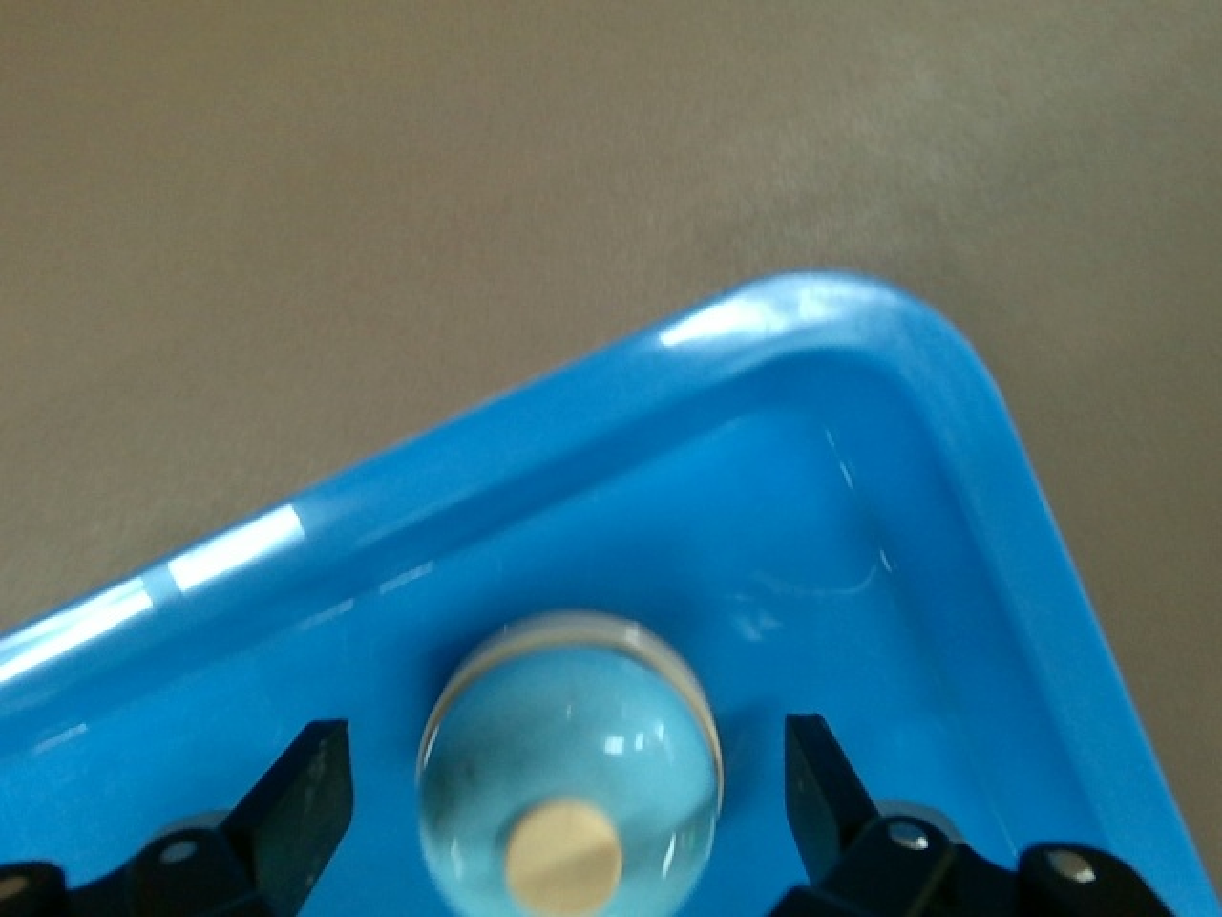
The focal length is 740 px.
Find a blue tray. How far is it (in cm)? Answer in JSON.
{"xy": [783, 478], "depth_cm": 16.4}
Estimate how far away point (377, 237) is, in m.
0.163
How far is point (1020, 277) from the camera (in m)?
0.164
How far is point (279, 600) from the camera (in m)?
0.148
